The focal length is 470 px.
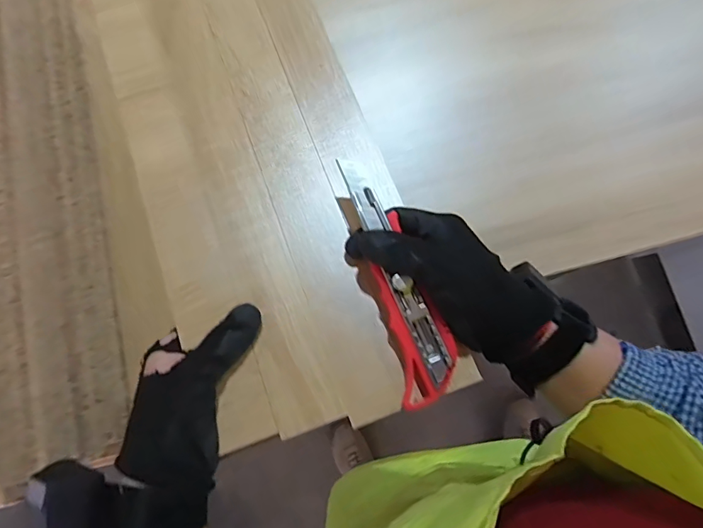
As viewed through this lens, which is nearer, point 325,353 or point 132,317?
point 325,353

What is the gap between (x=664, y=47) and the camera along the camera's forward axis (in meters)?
0.615

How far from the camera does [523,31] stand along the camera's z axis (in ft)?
2.341

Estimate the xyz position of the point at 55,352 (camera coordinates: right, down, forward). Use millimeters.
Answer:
(-211, 63, 326)

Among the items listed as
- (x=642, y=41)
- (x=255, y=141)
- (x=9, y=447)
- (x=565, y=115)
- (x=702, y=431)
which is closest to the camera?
(x=9, y=447)

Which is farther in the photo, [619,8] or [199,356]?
[619,8]

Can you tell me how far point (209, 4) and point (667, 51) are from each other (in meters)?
0.568

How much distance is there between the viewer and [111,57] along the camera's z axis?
41.5cm

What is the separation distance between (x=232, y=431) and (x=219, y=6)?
379mm

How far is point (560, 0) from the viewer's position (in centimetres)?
66.3

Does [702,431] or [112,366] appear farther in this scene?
[112,366]

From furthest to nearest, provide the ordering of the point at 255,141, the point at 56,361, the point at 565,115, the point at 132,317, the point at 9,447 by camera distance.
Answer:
the point at 565,115, the point at 132,317, the point at 255,141, the point at 56,361, the point at 9,447

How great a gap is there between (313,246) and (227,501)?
1056 mm

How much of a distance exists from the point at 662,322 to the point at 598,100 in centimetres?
86.3

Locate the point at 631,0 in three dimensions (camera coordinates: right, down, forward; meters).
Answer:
(0.367, -0.344, 0.624)

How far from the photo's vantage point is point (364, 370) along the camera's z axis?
1.105ft

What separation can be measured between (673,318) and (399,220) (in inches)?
48.14

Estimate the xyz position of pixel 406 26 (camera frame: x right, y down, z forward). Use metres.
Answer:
(0.094, -0.406, 0.808)

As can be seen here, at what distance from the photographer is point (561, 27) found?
0.675 metres

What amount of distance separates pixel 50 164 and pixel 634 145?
683 mm

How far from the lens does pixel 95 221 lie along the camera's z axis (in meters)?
0.432

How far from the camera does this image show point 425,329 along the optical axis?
330mm

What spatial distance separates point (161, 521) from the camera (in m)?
0.277
